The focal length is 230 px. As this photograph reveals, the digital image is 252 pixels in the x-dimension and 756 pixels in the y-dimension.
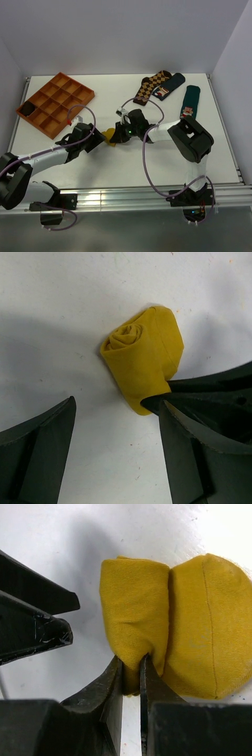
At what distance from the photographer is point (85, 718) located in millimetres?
43

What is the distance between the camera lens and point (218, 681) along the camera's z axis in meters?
0.12

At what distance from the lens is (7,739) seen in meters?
0.03

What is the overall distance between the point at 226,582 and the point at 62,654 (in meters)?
0.17

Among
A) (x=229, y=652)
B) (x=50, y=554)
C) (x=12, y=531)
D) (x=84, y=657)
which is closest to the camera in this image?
(x=229, y=652)

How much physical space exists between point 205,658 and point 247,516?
3.19 inches

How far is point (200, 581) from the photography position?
0.417 ft

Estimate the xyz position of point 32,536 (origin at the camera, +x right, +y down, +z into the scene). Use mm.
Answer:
(-107, -108, 267)

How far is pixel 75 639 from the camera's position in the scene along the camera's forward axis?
21.7cm

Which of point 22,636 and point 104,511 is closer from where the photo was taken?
point 22,636

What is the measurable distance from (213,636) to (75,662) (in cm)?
13.7

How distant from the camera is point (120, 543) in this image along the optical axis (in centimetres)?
18.0

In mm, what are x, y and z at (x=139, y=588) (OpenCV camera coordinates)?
(8, -24, 130)

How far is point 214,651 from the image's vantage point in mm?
122

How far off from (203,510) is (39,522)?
195 millimetres

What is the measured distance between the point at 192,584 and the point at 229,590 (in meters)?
0.02

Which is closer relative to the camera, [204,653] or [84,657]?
[204,653]

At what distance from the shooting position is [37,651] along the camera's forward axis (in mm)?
122

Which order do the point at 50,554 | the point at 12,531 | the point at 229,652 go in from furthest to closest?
the point at 12,531
the point at 50,554
the point at 229,652

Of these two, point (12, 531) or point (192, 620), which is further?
point (12, 531)

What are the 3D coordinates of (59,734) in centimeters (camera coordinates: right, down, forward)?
(-1.0, 1.6, 3.4)

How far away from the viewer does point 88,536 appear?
20.4 cm

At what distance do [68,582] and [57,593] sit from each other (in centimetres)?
4.7
